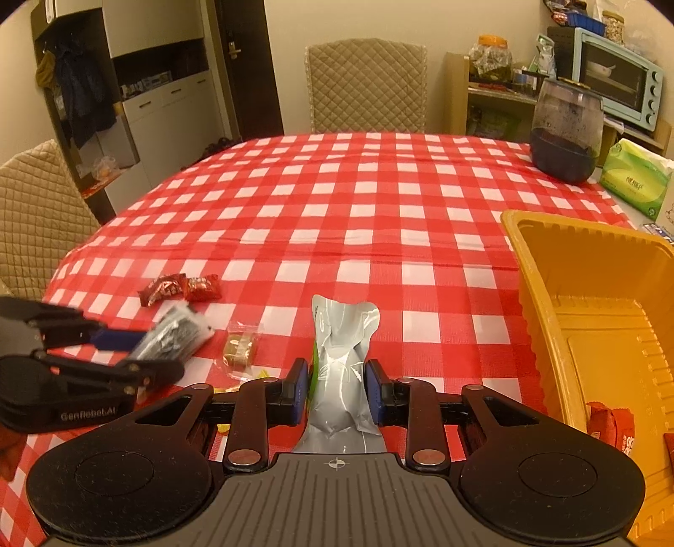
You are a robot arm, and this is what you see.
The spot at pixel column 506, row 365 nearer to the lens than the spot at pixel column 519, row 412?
No.

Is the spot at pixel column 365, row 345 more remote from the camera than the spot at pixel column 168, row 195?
No.

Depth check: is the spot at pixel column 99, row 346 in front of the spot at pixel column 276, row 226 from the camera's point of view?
Yes.

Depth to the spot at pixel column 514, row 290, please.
The z-distance from the camera to the spot at pixel column 514, row 290 is 24.1 cm.

